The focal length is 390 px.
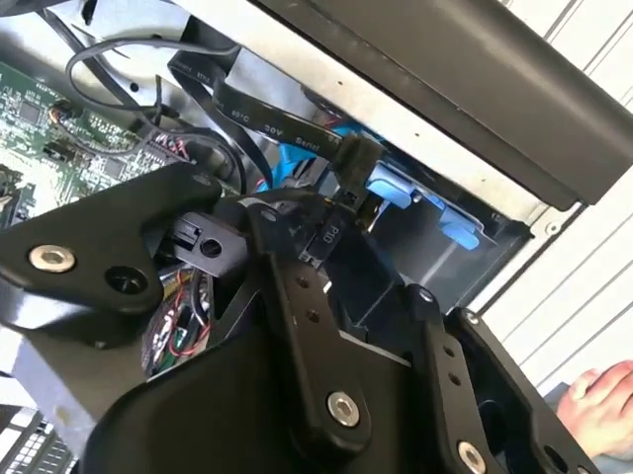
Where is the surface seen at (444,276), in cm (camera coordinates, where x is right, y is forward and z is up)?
(6.0, 18.1, -1.9)

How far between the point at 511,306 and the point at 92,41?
0.393 meters

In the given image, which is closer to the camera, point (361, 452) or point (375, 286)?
point (361, 452)

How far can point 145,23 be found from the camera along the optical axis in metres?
0.164

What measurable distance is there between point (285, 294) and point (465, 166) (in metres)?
0.075

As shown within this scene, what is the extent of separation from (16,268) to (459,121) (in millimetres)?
114

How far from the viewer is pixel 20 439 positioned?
394 millimetres

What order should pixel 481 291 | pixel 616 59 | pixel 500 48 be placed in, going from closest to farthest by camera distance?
pixel 500 48 < pixel 481 291 < pixel 616 59

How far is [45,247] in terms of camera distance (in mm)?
68

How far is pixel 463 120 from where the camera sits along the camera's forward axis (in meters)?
0.118

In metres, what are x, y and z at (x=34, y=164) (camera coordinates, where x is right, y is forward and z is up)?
(-0.194, 0.268, 0.049)

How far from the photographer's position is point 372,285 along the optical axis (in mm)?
127

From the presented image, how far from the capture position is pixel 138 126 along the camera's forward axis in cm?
26.4

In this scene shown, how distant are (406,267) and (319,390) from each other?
6.07 inches

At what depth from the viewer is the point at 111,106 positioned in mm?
254

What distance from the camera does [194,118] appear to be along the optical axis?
26.5cm

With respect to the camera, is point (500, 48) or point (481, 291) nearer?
point (500, 48)
